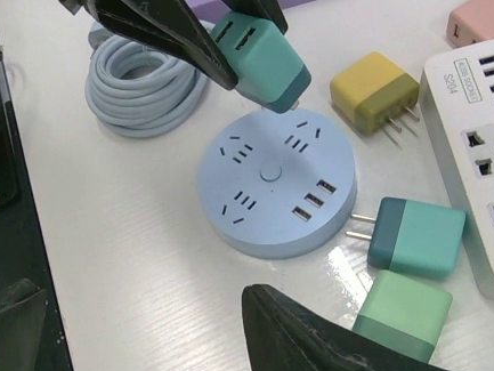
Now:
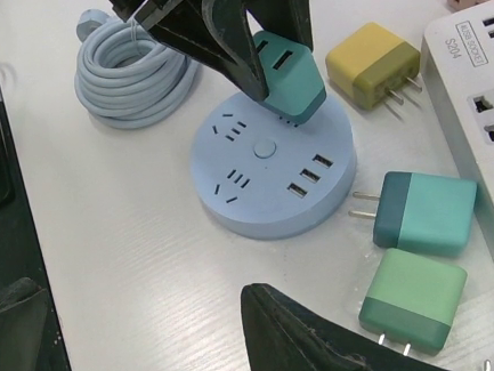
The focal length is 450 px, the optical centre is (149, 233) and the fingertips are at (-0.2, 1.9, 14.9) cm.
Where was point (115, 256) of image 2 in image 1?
[119, 261]
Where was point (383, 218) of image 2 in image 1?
[378, 241]
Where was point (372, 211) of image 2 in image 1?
[368, 234]
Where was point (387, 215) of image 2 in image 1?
[381, 238]
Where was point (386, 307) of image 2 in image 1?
[376, 325]
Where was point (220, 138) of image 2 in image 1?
[227, 160]
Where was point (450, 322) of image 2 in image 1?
[434, 341]
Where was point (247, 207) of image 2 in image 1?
[252, 228]
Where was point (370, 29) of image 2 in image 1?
[373, 58]
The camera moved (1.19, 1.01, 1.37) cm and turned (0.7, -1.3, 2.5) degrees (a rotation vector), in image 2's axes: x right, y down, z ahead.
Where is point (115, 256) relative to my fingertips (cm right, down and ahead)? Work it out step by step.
In image 1: (119, 261)
Lens distortion: small
Without the rotation = (119, 261) rotated by (-0.7, 1.3, -2.5) degrees = (131, 268)
Parallax in x = 131 - 115 = 16 px
Pixels from centre = 131 - 149 = -18 px
Depth = (focal length * move right - pixels from centre * move ahead) / parallax = (450 * 1.19 - (-18) * 1.37) / 16 = (535.5 - (-24.66)) / 16 = 560.16 / 16 = 35.0 cm
Right of the camera = (x - centre x) * depth / focal length = (115 - 149) * 35.0 / 450 = -2.6 cm
Down from the camera = (y - centre y) * depth / focal length = (256 - 233) * 35.0 / 450 = 1.8 cm
Offset = (right, down, depth) - fingertips = (-2.6, 1.8, 35.0) - (-0.2, 1.9, 14.9) = (-2.4, -0.1, 20.1) cm
Between the fingers? no
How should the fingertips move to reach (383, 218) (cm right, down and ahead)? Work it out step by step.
In image 1: (378, 241)
Lens distortion: small
Without the rotation = (378, 241) rotated by (-0.7, 1.3, -2.5) degrees = (391, 236)
Parallax in y = 236 - 218 = 18 px
Pixels from centre = 236 - 233 = 3 px
Depth = (focal length * move down - pixels from centre * move ahead) / parallax = (450 * 1.01 - 3 * 1.37) / 18 = (454.5 - 4.11) / 18 = 450.39 / 18 = 25.0 cm
Right of the camera ~ 13.2 cm
Down from the camera ~ -0.9 cm
Offset = (right, down, depth) - fingertips = (13.2, -0.9, 25.0) - (-0.2, 1.9, 14.9) = (13.4, -2.8, 10.1) cm
Between the fingers? no
